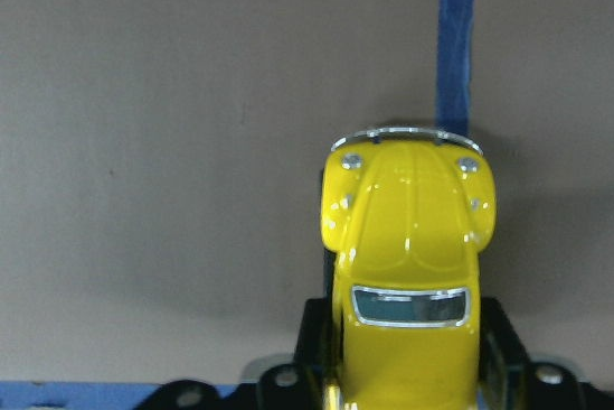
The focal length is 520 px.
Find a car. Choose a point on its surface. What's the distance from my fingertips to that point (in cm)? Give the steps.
Where the fingertips would meet: at (401, 329), depth: about 16.0 cm
Car: at (408, 202), depth: about 12.9 cm
Ahead = object depth - fingertip depth = 12.9 - 16.0 = -3.1 cm
Right of the fingertips: about -0.1 cm
Down from the fingertips: about -4.3 cm
Total distance = sqrt(ahead^2 + right^2 + down^2) = sqrt((-3.1)^2 + (-0.1)^2 + (-4.3)^2) = 5.3 cm
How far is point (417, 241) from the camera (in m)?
0.127
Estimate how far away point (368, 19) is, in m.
0.152
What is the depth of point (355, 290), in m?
0.125
